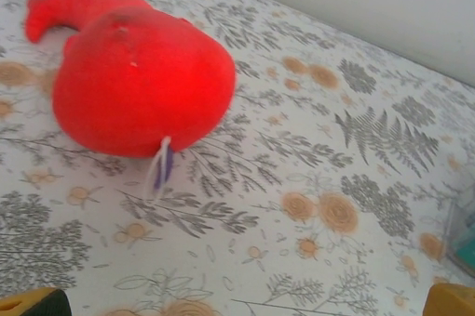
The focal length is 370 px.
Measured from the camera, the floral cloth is 30 cm away.
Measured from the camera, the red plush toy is 22 cm away.
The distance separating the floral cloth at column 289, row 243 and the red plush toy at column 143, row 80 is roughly 17 cm.
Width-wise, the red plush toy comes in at 11 cm.
